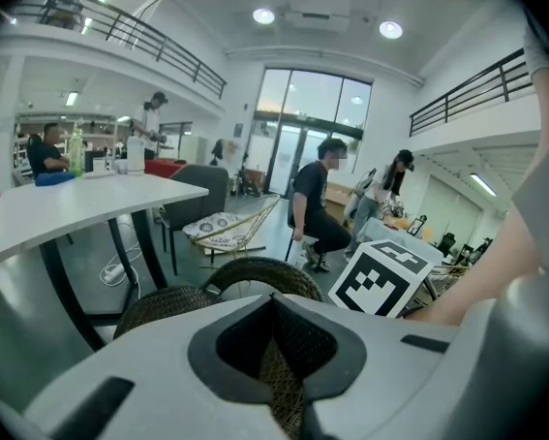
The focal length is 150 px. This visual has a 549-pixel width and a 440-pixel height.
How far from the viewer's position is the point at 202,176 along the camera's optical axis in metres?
0.729

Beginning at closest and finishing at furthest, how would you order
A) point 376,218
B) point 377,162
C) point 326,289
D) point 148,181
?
point 148,181 < point 326,289 < point 376,218 < point 377,162

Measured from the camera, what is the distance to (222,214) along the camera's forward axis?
3.088 ft

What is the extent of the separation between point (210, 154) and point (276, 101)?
278.7cm

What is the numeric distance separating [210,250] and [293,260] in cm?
86.6

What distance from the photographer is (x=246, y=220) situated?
1.766ft

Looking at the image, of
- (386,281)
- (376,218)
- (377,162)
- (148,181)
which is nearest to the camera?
(386,281)

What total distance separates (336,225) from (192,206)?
112.7 centimetres

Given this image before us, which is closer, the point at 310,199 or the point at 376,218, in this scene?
the point at 310,199

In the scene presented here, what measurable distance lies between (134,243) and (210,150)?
4.438 m

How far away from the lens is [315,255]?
55.68 inches

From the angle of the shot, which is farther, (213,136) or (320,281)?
(213,136)

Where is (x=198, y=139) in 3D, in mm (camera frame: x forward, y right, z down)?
(4152, -2470, -2698)

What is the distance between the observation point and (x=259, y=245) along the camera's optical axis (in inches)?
63.84

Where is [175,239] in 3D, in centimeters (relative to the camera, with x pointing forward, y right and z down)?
(131.9, -101.2, 20.4)

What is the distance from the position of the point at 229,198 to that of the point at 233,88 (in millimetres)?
3813

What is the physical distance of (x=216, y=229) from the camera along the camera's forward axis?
81.0 cm

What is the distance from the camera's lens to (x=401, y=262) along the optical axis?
106mm

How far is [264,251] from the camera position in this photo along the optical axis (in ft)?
5.185

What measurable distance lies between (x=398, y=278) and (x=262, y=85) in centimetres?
578.6

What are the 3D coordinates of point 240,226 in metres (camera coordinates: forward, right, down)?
(0.891, -0.209, 0.039)

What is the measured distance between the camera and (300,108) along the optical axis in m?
3.776

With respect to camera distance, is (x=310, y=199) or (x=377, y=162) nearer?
(x=310, y=199)
